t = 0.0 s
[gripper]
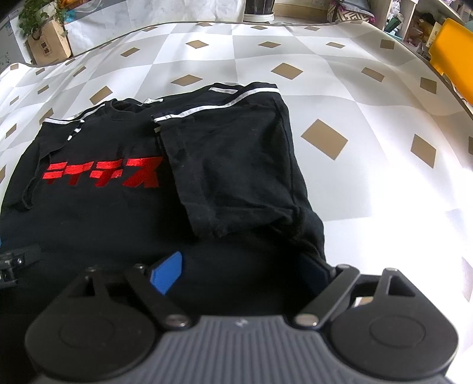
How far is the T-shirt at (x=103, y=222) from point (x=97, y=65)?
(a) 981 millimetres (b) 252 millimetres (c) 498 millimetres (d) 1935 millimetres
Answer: (c) 498 millimetres
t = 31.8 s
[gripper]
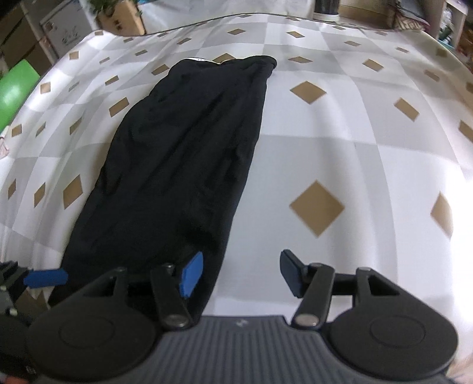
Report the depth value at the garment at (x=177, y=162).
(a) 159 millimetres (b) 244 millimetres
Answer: (b) 244 millimetres
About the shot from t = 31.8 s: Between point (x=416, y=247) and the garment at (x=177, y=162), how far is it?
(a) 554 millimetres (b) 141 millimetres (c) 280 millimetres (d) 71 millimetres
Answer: (c) 280 millimetres
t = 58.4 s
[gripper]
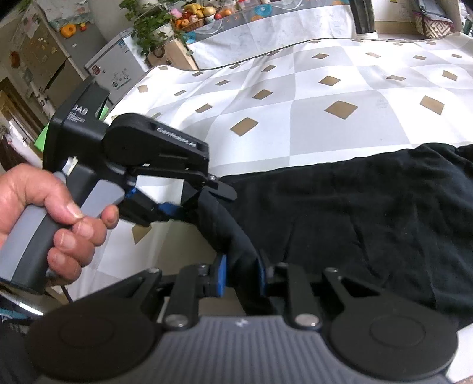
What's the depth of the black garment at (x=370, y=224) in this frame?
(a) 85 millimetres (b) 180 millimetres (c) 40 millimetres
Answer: (b) 180 millimetres
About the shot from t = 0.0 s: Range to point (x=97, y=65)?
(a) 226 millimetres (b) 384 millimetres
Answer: (b) 384 millimetres
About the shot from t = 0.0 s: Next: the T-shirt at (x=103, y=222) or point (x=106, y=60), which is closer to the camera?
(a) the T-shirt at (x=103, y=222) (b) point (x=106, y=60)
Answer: (a) the T-shirt at (x=103, y=222)
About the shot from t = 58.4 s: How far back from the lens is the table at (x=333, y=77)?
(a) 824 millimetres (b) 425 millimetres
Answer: (b) 425 millimetres
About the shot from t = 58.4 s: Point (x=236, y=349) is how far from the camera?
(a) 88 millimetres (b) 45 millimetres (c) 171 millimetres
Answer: (b) 45 millimetres
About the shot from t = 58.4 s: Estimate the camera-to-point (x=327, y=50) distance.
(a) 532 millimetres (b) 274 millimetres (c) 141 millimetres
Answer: (a) 532 millimetres
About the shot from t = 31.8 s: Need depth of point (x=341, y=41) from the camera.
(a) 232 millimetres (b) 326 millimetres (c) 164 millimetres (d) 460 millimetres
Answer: (d) 460 millimetres
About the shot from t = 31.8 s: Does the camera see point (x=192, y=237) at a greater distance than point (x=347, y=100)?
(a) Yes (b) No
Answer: (b) No
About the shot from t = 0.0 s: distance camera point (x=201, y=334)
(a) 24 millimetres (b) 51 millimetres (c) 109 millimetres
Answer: (b) 51 millimetres
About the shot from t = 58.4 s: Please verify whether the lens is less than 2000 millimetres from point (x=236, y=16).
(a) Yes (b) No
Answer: (a) Yes
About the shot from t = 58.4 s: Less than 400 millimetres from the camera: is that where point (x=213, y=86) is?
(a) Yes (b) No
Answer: (b) No
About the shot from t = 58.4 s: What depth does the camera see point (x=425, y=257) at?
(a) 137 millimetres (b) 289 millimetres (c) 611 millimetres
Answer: (a) 137 millimetres
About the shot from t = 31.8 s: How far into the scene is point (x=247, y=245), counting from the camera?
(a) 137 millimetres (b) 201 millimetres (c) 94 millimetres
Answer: (b) 201 millimetres
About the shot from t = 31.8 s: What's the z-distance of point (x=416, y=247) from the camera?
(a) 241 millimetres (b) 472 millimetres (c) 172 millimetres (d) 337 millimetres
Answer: (c) 172 millimetres
